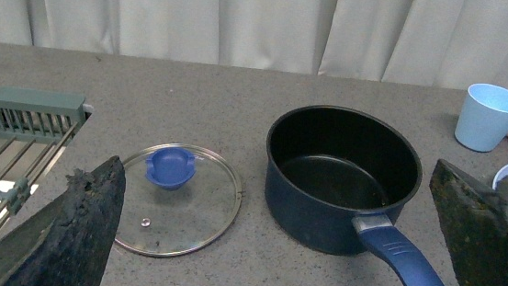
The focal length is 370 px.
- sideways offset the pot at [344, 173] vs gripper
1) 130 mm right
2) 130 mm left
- 1
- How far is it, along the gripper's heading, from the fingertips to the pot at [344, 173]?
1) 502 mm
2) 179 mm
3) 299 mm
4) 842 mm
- 3
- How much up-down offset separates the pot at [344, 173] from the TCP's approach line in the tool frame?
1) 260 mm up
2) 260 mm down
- 2
